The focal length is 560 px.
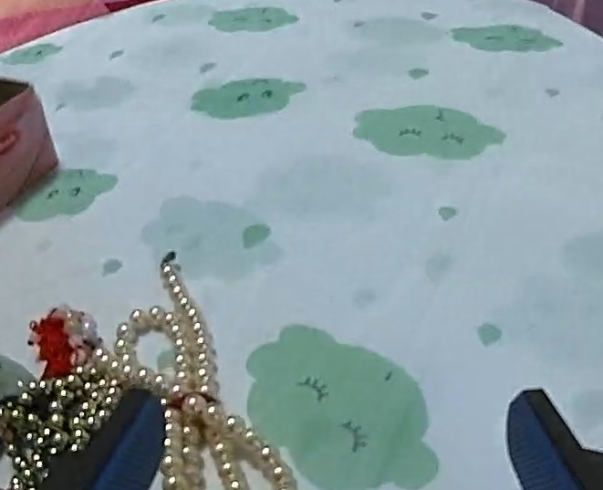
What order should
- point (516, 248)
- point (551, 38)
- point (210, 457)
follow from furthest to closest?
point (551, 38)
point (516, 248)
point (210, 457)

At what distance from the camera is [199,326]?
18.5 cm

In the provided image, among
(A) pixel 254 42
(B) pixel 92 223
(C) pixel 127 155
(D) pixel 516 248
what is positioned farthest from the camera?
(A) pixel 254 42

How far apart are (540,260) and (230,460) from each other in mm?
124

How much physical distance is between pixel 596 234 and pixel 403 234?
2.92 inches

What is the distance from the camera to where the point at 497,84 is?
28.0cm

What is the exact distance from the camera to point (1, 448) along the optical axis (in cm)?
15.5

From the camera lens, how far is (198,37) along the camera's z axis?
382mm

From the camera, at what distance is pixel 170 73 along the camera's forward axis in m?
0.346

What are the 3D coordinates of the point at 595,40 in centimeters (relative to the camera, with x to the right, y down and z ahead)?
(18.9, -13.4, 30.9)

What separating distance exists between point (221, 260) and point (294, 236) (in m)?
0.029

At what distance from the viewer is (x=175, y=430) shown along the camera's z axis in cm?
15.3

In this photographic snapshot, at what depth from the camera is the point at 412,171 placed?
236 millimetres

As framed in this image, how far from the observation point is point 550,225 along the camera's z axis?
0.197 meters

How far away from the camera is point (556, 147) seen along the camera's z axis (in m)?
0.232

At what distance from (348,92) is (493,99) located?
0.078m

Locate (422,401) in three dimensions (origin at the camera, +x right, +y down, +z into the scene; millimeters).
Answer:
(34, 45, 153)

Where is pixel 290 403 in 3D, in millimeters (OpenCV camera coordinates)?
(-3, 47, 160)

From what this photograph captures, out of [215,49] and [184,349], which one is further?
[215,49]

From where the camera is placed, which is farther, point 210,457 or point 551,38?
point 551,38

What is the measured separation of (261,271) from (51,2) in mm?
877

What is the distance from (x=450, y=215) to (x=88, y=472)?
0.166 metres

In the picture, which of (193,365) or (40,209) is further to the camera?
(40,209)
